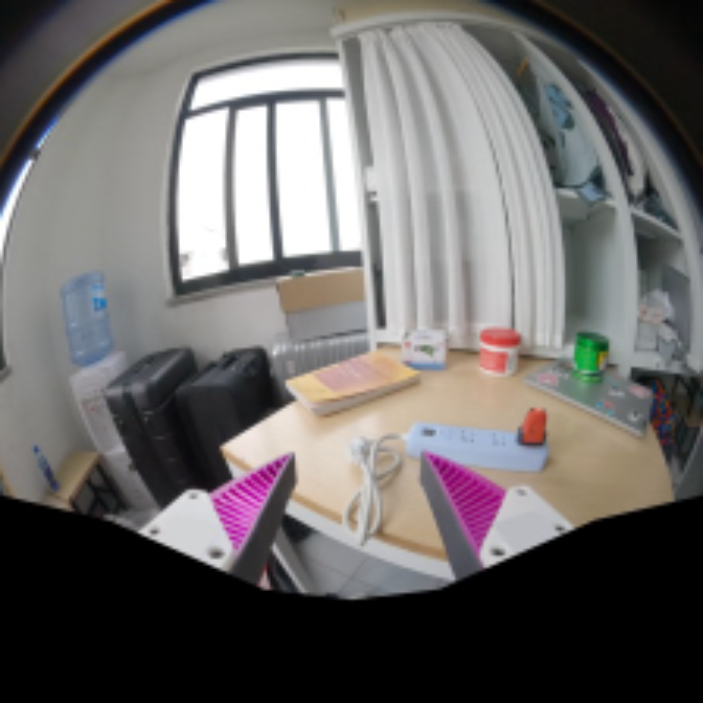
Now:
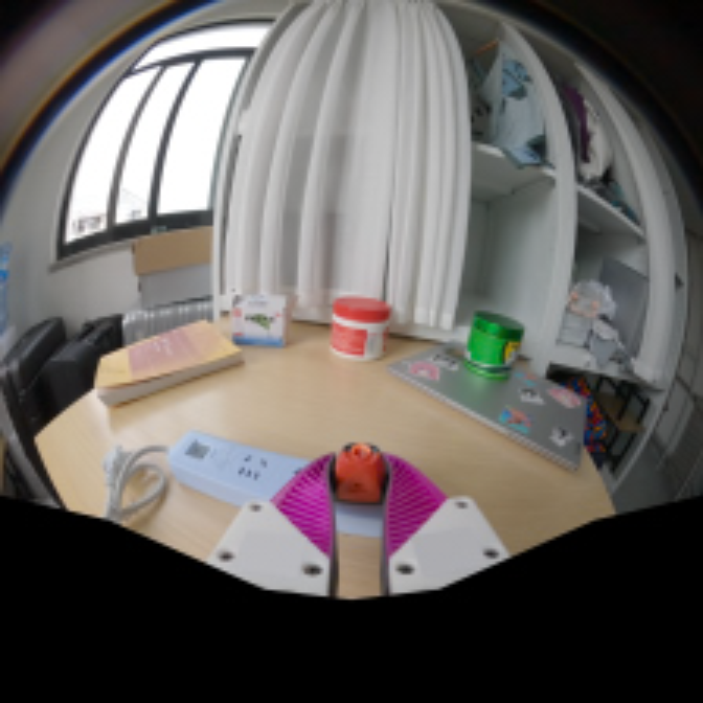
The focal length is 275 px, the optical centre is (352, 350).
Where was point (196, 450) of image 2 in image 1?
[427, 432]
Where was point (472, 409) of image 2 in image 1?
[580, 402]
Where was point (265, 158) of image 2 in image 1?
[406, 217]
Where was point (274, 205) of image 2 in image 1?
[422, 257]
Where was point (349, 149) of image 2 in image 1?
[469, 205]
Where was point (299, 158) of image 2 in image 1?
[433, 216]
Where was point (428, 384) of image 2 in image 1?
[552, 388]
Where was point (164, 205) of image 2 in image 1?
[287, 248]
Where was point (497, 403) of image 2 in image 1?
[595, 397]
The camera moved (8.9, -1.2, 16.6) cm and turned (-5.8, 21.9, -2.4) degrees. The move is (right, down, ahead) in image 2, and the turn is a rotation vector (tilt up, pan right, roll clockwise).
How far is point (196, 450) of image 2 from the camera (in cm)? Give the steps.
In image 1: (427, 432)
Lens distortion: too large to triangulate
Depth by eye ≈ 19.0 cm
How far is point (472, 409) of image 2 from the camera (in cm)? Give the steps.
In image 1: (580, 402)
Lens distortion: too large to triangulate
Depth by eye ≈ 31.6 cm
